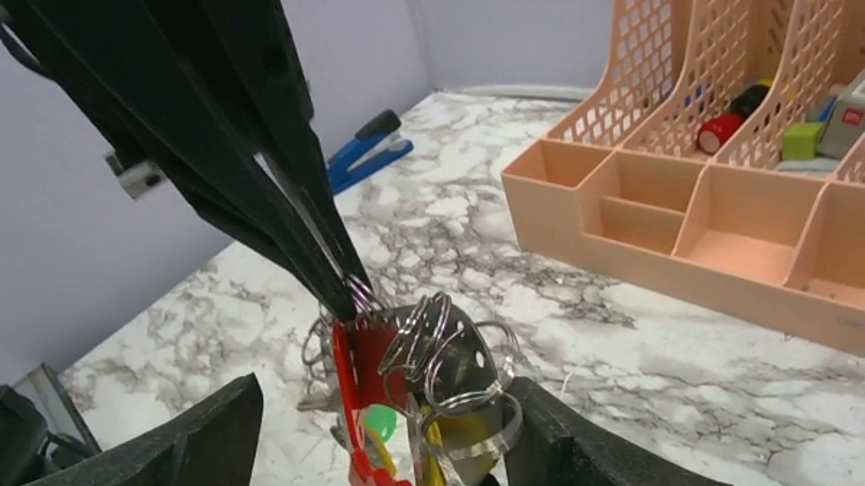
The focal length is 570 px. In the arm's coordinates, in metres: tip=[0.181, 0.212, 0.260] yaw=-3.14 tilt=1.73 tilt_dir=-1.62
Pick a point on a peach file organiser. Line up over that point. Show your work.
Peach file organiser: at (612, 195)
Going straight down, the gripper lands: below the picture
Error right in the picture ≈ 0.143 m
Error up in the picture ≈ 0.348 m
Picture right, in the arm's axes = (cos(yaw), sin(yaw)) = (cos(-3.14), sin(-3.14)) = (-1.000, -0.002)
Picture up, in the arm's axes = (-sin(yaw), cos(yaw)) = (0.002, -1.000)
Move = error right * picture right + error up * picture up = 0.143 * (-1.000, -0.002) + 0.348 * (0.002, -1.000) = (-0.142, -0.348) m
Goal = tip + move = (0.181, 0.212) + (-0.142, -0.348) = (0.039, -0.136) m
Length of the move = sqrt((-0.142)^2 + (-0.348)^2) = 0.376 m
Lined up to begin with (within 0.02 m)? 0.376 >= 0.02, so no
